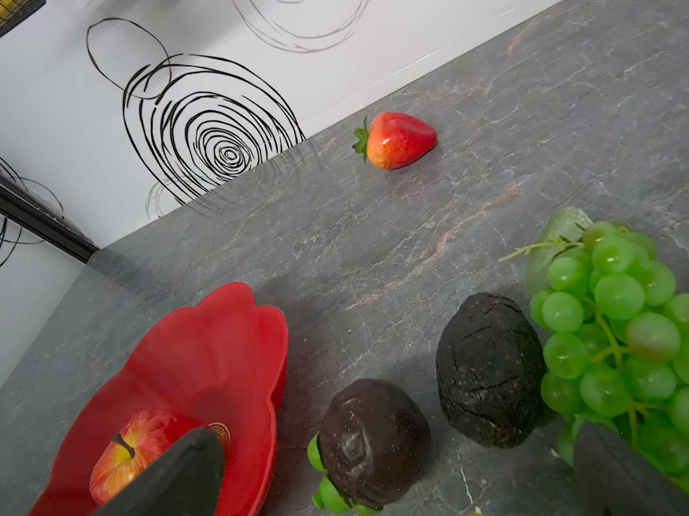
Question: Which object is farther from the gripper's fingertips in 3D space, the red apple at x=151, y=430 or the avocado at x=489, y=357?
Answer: the red apple

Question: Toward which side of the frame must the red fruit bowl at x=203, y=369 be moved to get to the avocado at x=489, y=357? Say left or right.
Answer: right

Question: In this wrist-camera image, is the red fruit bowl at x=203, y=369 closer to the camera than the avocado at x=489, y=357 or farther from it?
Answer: farther

